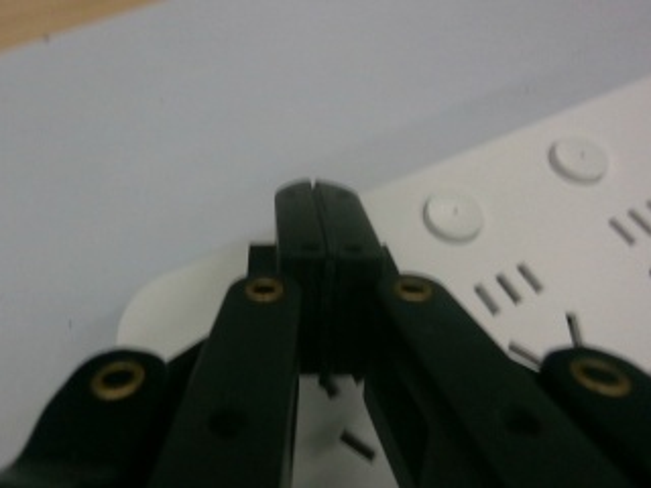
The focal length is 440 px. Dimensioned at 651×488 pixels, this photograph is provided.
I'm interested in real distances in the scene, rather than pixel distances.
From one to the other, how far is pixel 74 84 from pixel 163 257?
101mm

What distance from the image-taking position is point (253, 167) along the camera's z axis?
0.529ft

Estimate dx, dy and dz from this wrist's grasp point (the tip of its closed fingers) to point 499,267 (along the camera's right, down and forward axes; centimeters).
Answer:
(4.7, 1.0, 0.4)

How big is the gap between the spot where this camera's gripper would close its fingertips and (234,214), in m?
0.050

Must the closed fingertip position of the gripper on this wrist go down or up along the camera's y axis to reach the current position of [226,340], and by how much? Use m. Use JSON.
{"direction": "down", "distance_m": 0.019}

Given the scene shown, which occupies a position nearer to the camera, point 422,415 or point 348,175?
point 422,415

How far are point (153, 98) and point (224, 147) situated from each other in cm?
4.3

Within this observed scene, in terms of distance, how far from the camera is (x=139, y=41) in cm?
19.7

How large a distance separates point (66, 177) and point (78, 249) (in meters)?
0.033

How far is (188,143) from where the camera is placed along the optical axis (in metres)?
0.166

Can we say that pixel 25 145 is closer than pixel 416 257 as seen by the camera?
No

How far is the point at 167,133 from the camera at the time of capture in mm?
168

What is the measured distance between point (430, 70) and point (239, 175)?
0.321 ft

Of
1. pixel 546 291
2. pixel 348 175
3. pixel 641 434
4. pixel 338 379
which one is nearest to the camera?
pixel 641 434

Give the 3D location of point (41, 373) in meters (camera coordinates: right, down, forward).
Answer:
(-0.081, 0.037, 0.119)

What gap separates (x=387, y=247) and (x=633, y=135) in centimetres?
8.6

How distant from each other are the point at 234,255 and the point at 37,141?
4.77 inches

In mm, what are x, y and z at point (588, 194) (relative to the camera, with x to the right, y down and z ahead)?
(71, -13, 125)

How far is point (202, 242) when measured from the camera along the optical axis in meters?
0.144

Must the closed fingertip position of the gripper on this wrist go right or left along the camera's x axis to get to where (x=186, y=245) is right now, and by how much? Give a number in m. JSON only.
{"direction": "left", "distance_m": 0.041}

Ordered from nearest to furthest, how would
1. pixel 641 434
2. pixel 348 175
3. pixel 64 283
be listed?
pixel 641 434
pixel 64 283
pixel 348 175

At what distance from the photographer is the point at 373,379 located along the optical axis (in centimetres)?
8.0

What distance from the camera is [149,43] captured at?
19.7 centimetres

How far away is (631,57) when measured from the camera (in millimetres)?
205

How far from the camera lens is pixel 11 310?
0.128 metres

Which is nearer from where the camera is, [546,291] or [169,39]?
[546,291]

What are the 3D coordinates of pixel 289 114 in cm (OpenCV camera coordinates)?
(-1.4, -5.2, 17.6)
